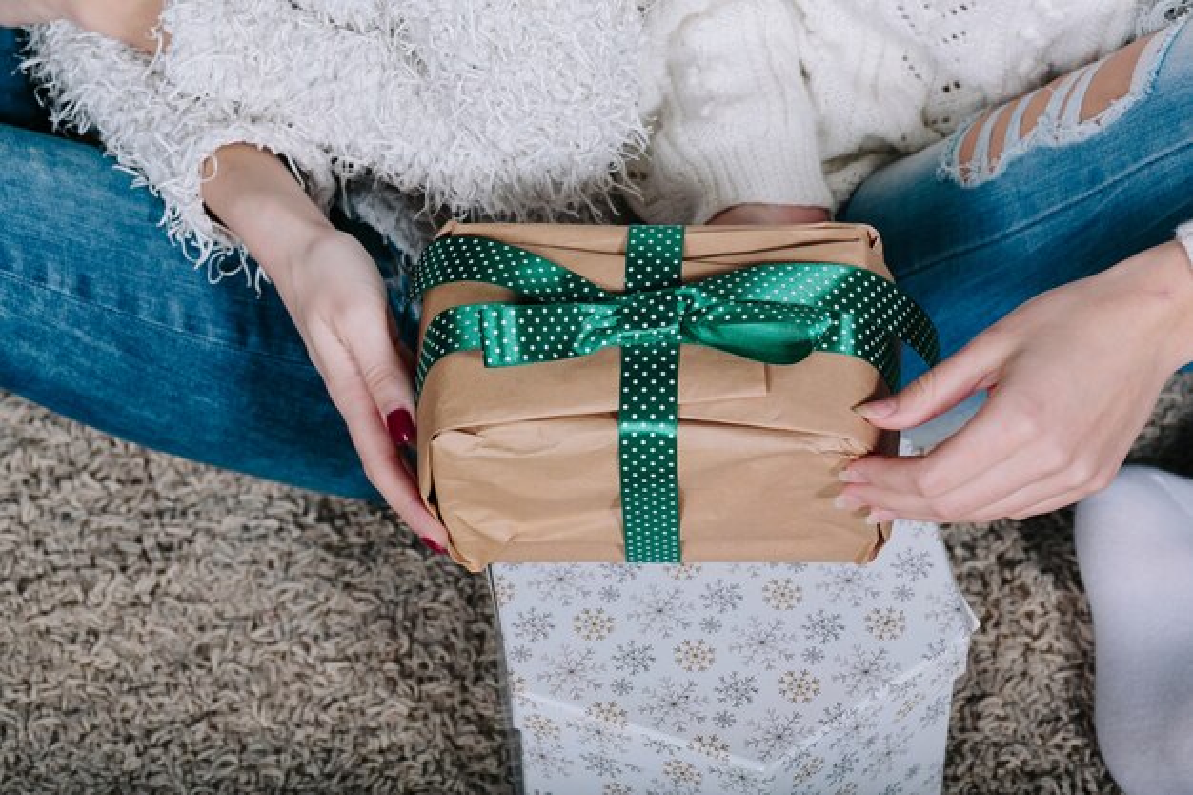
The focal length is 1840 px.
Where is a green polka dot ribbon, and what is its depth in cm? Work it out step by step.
Location: (658, 336)
Edges: (425, 332), (936, 344)
Size in pixels = √((936 − 425)² + (344 − 332)²) = 511 px
Actual size ≈ 22.4 cm
Depth = focal length × actual size ÷ size in pixels = 1840 × 22.4 ÷ 511 = 80.7 cm
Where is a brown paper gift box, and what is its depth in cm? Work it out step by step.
Location: (727, 428)
Edges: (418, 435), (883, 393)
Size in pixels = √((883 − 418)² + (435 − 393)²) = 467 px
Actual size ≈ 20.6 cm
Depth = focal length × actual size ÷ size in pixels = 1840 × 20.6 ÷ 467 = 81.2 cm
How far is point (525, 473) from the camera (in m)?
0.815
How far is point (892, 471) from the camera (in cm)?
79.5
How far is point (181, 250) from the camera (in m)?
0.997
